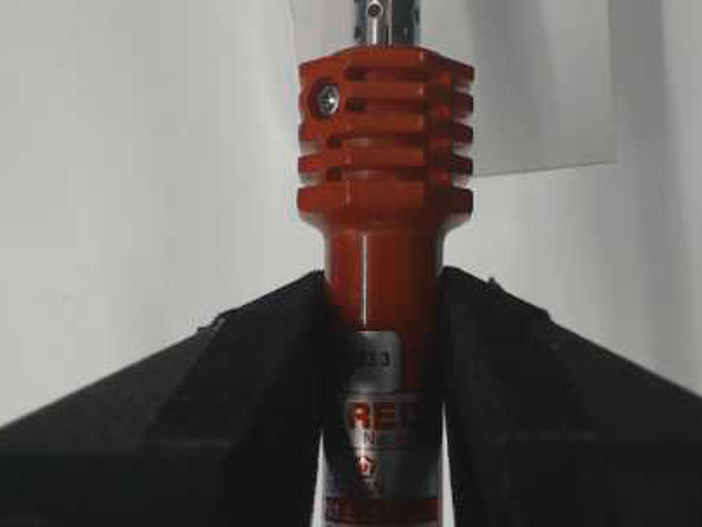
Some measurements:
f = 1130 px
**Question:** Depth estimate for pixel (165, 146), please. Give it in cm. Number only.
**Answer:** 21.4

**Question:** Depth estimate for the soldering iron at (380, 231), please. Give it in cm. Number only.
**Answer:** 14.9

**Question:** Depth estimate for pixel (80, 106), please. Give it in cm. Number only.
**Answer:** 21.3

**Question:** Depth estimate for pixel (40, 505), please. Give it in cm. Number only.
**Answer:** 7.8

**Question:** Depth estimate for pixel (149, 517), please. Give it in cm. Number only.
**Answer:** 7.7

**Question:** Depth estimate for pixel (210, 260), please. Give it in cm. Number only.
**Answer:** 21.9

